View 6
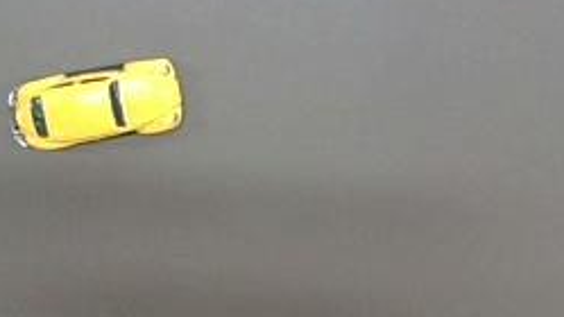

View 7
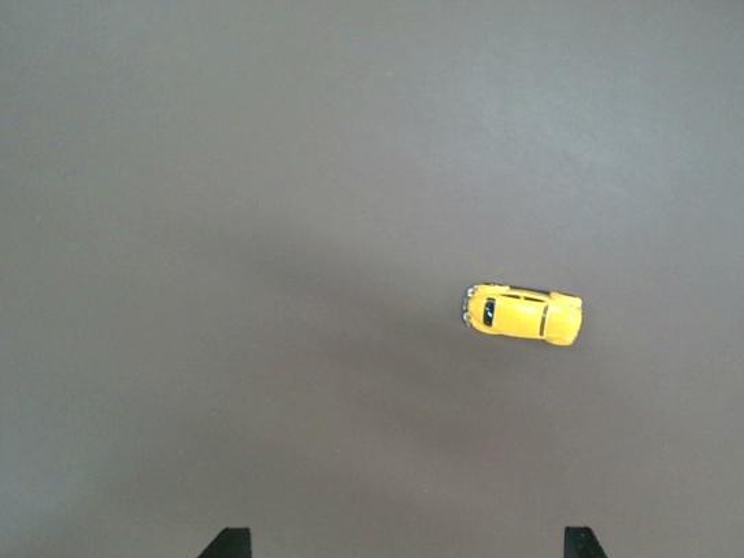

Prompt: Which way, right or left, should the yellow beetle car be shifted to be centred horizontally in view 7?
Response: left

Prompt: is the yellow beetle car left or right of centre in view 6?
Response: left

